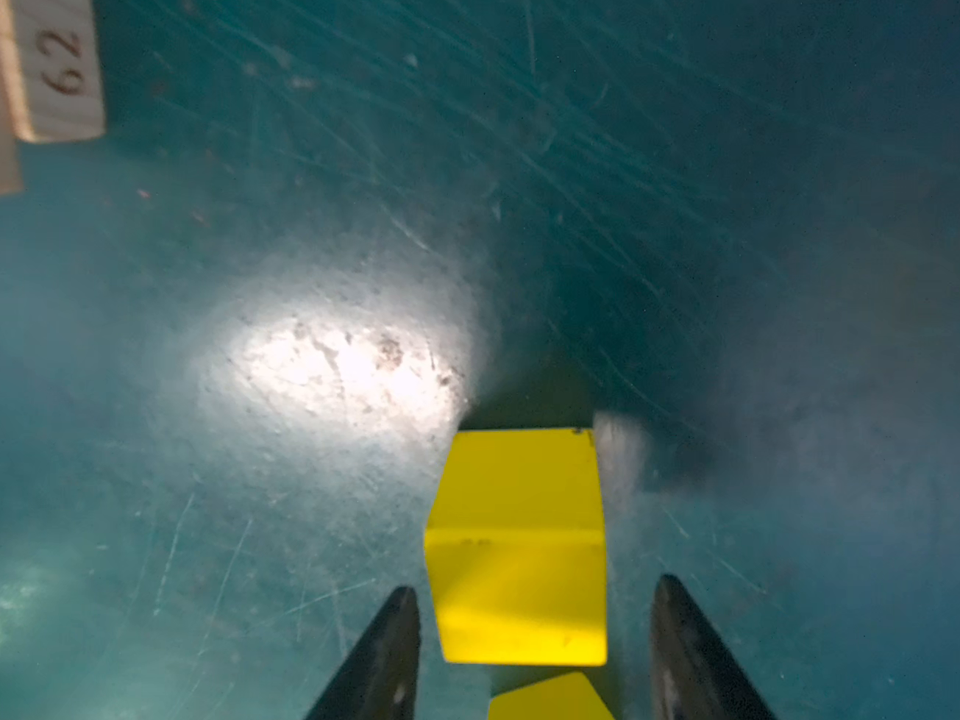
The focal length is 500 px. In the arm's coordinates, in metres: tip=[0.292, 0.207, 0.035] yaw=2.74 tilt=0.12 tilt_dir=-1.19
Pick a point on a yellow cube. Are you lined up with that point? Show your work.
Yellow cube: at (518, 547)
Going straight down, the gripper lands at: (517, 608)
Gap right in the picture ~ 0.000 m
Gap up in the picture ~ 0.020 m
Picture right, in the arm's axes = (cos(yaw), sin(yaw)) = (cos(2.74), sin(2.74)) = (-0.920, 0.391)
Picture up, in the arm's axes = (-sin(yaw), cos(yaw)) = (-0.391, -0.920)
Move = gap right * picture right + gap up * picture up = 0.000 * (-0.920, 0.391) + 0.020 * (-0.391, -0.920) = (-0.008, -0.018) m
Goal = tip + move = (0.292, 0.207) + (-0.008, -0.018) = (0.284, 0.189) m
Length of the move = sqrt((-0.008)**2 + (-0.018)**2) = 0.01970 m
Lined up (within 0.02 m)? 0.01970 < 0.02, so yes
